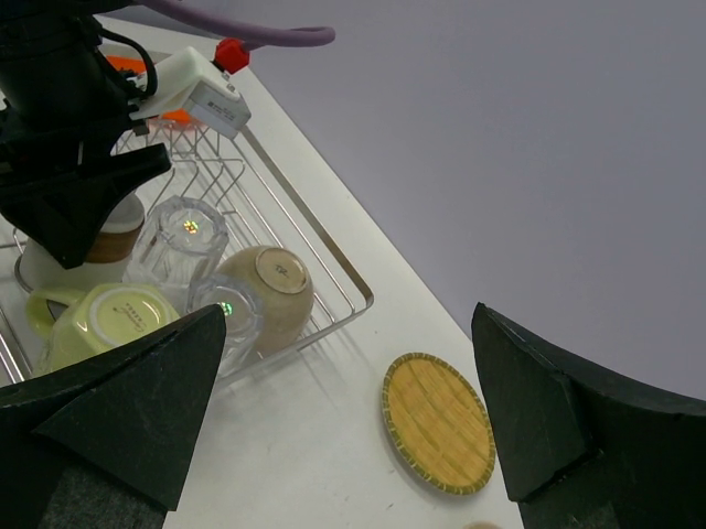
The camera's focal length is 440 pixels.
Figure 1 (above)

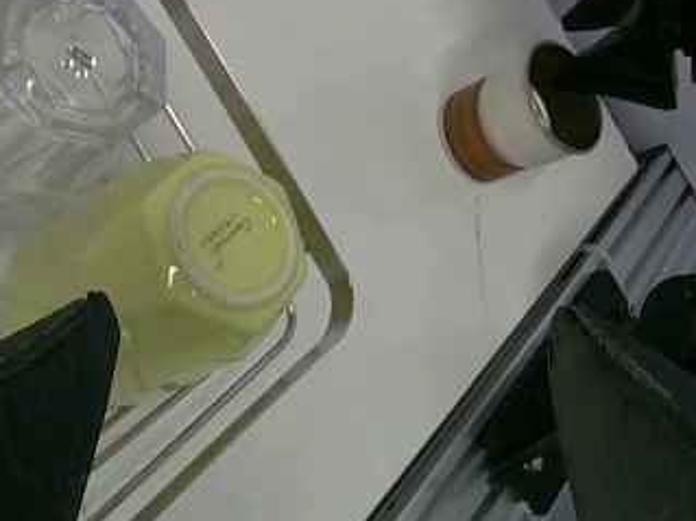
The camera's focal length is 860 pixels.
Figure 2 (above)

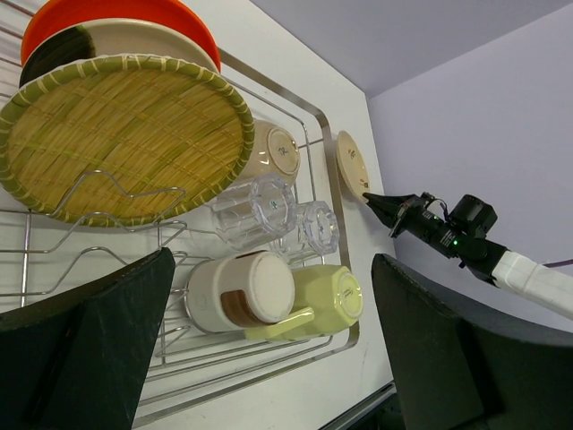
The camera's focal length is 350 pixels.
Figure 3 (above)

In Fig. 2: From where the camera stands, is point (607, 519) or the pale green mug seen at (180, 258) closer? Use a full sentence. Out of point (607, 519) and the pale green mug seen at (180, 258), closest to the camera is point (607, 519).
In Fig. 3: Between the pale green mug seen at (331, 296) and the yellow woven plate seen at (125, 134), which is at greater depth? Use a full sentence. Measured from the camera, the farther of the pale green mug seen at (331, 296) and the yellow woven plate seen at (125, 134) is the pale green mug.
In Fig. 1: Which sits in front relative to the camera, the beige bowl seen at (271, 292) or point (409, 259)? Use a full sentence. Checking the beige bowl seen at (271, 292) against point (409, 259), the one with less depth is the beige bowl seen at (271, 292).
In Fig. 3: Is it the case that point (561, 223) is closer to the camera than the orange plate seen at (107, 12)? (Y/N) N.
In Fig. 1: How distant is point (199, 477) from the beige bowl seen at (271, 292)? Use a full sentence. In the real scene, the beige bowl seen at (271, 292) and point (199, 477) are separated by 17.0 cm, point to point.
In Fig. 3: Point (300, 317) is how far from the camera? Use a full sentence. Point (300, 317) lies at roughly 35.0 cm from the camera.
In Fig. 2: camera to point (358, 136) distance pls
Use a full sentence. In camera coordinates, point (358, 136) has a depth of 52.8 cm.
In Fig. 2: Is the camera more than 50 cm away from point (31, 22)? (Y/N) N.
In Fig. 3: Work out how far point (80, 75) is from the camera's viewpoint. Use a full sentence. Relative to the camera, point (80, 75) sits at a depth of 18.7 cm.
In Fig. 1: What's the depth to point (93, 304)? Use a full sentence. The distance between the camera and point (93, 304) comes out to 26.3 cm.
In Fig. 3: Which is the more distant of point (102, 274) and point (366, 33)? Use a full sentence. Comparing point (102, 274) with point (366, 33), the object at greater depth is point (366, 33).
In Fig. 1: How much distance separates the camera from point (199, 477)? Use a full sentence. The photo places point (199, 477) at a depth of 36.4 cm.
